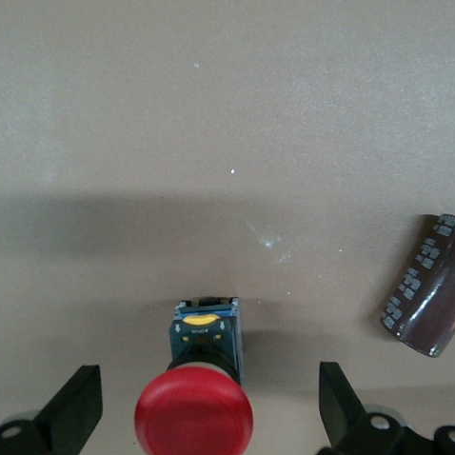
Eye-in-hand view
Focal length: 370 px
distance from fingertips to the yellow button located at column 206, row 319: 1.2 inches
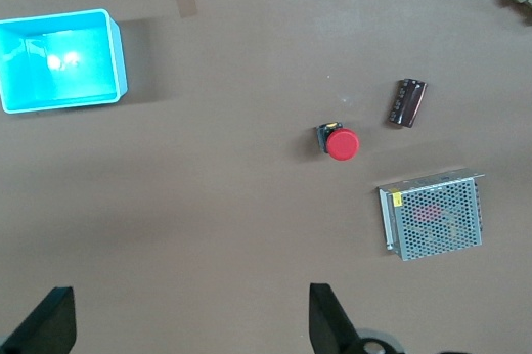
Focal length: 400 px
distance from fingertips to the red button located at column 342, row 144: 13.9 inches
